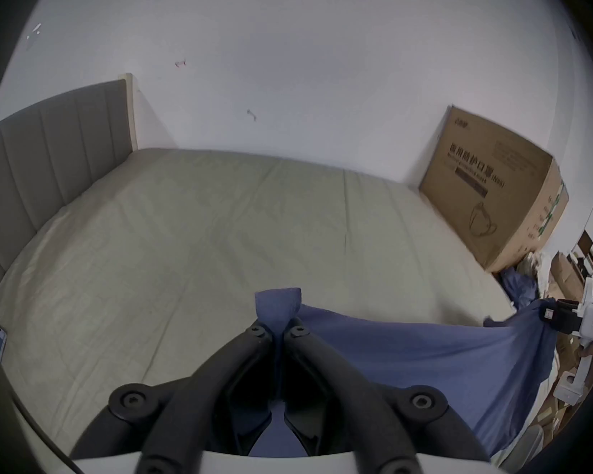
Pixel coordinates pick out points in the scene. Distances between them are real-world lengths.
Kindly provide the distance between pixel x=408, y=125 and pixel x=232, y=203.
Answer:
about 34.5 inches
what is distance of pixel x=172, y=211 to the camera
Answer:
about 19.1 inches
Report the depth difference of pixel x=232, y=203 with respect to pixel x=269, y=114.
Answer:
about -7.5 inches
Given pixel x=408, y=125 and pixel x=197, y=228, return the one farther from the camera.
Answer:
pixel x=408, y=125
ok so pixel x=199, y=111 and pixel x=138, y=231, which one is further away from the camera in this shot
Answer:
pixel x=199, y=111
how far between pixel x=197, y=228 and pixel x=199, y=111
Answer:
about 23.7 inches
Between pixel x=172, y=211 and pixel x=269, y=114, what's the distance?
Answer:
about 22.2 inches
